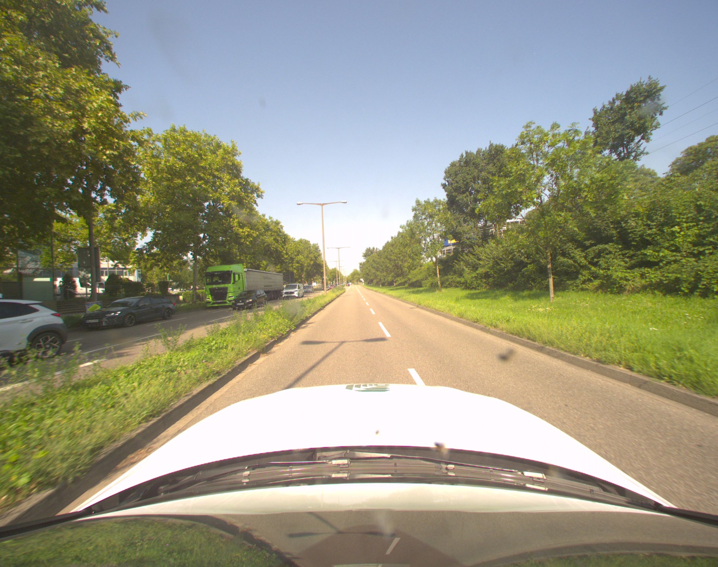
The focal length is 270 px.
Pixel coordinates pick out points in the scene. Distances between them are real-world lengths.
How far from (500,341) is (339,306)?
13699 millimetres

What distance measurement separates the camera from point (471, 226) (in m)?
28.3

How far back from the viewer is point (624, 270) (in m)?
11.4

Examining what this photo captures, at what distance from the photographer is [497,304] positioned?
13.4 metres

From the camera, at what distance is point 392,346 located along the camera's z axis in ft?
21.9

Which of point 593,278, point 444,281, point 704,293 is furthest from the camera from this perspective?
point 444,281

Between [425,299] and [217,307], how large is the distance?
17.0m

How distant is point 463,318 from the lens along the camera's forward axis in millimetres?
10409

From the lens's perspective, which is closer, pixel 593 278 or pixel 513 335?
pixel 513 335

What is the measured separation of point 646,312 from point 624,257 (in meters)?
6.79

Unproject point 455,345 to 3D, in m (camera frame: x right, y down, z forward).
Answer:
(2.22, 1.53, 6.50)

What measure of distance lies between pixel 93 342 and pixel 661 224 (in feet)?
71.1

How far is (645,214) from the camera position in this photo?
11442mm

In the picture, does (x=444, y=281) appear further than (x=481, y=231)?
Yes

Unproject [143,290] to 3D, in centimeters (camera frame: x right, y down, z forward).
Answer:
(-2540, 92, 3098)

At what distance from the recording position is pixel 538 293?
14.3 meters

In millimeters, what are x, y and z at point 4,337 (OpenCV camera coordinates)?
(-7669, 1178, 5727)

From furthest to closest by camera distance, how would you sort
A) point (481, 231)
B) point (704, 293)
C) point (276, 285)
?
point (276, 285)
point (481, 231)
point (704, 293)

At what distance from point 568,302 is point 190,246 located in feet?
77.1

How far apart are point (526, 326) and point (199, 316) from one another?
56.7 ft

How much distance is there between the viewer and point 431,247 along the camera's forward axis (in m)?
24.9

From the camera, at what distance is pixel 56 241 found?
1449cm

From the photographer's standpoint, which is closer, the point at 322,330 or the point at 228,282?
the point at 322,330
